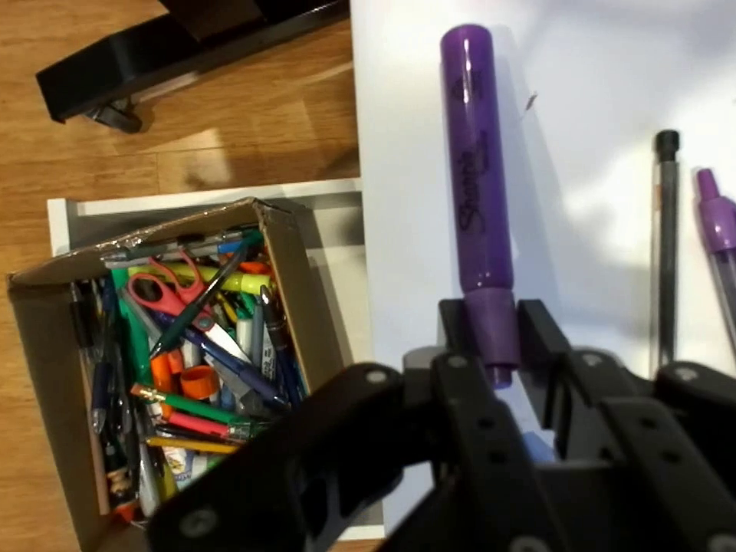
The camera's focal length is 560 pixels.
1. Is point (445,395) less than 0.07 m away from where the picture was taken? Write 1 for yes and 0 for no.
0
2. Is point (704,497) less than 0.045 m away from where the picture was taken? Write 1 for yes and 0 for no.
0
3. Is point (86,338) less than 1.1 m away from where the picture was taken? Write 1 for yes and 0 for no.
1
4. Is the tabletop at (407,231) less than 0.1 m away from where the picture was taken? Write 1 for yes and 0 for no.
0
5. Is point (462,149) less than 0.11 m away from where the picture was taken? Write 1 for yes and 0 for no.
0
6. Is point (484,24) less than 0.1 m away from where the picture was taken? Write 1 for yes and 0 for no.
0
